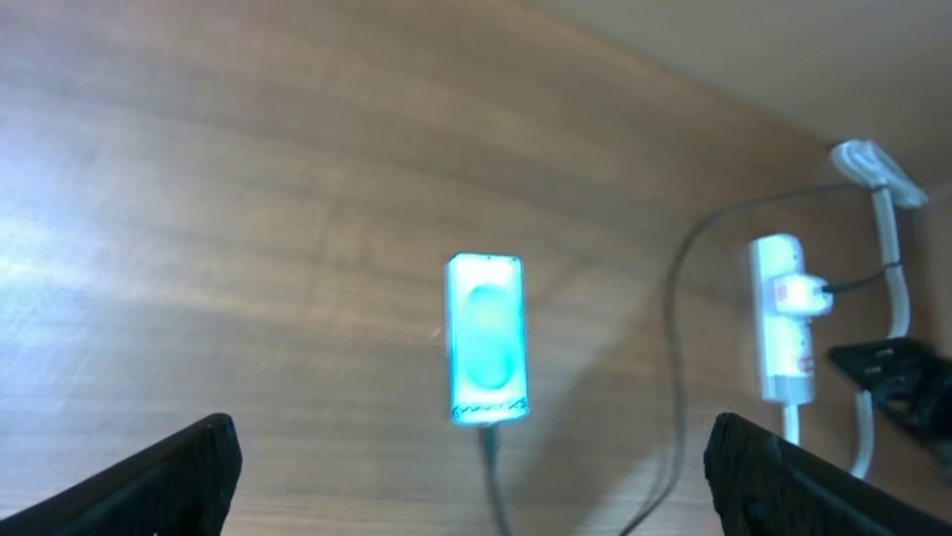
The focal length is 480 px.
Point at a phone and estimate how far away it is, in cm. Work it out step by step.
Position in the image: (484, 276)
Opposite edges: (482, 254), (489, 423)
Size in the image = sqrt((489 - 482)^2 + (423 - 254)^2) = 169 px
Real size ≈ 14.6 cm
Distance = focal length * real size / size in the image = 480 * 14.6 / 169 = 41.5 cm
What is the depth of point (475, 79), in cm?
47.6
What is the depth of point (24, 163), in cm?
31.3
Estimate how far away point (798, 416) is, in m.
0.573
